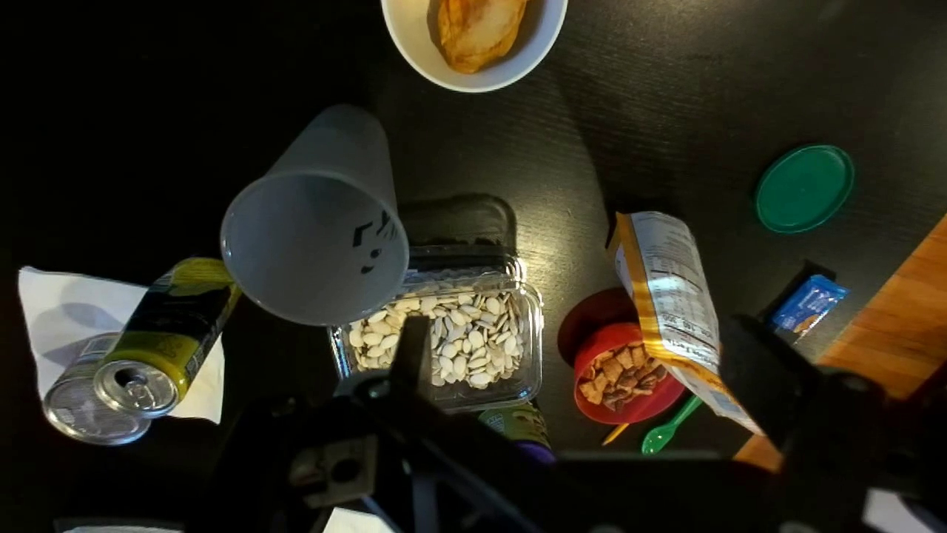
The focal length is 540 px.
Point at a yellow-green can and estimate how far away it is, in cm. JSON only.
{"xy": [146, 374], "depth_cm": 37.5}
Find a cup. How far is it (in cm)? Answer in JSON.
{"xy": [314, 239], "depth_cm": 36.4}
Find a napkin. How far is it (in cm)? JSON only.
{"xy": [77, 306], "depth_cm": 50.3}
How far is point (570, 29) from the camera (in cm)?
40.7
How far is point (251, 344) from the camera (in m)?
0.546
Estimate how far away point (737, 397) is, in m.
0.153
